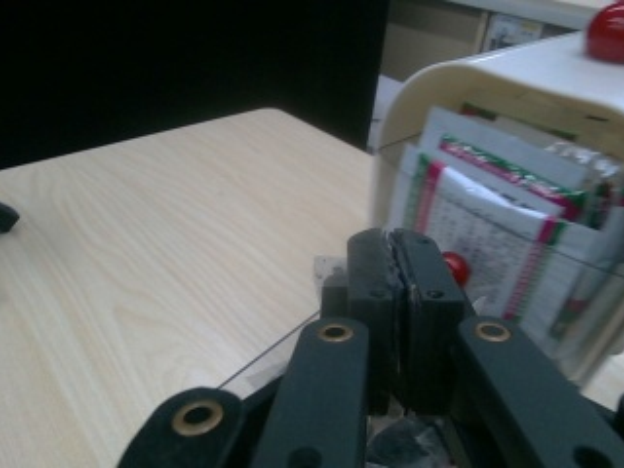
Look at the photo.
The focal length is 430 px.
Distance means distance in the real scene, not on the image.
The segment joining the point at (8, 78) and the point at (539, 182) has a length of 95.4cm.
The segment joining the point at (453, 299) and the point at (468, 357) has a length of 1.4cm.
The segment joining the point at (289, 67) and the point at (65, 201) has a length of 88.1cm.
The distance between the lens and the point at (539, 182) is 16.0cm.
